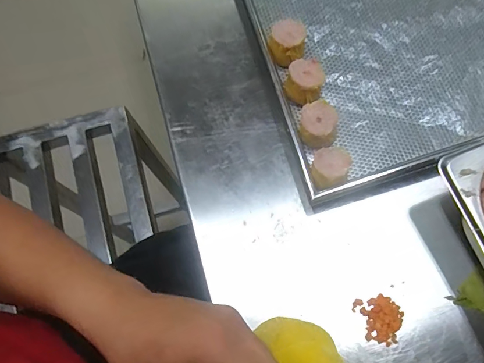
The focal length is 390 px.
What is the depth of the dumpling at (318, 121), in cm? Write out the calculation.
Edge pixels: (318, 99), (318, 148)
True span ≈ 5.1 cm
Span in the image = 148 - 99 = 49 px
Depth = focal length × true span / span in the image = 390 × 5.1 / 49 = 40.6 cm
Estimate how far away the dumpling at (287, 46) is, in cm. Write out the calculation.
Edge pixels: (286, 19), (286, 68)
True span ≈ 5.3 cm
Span in the image = 68 - 19 = 49 px
Depth = focal length × true span / span in the image = 390 × 5.3 / 49 = 42.2 cm
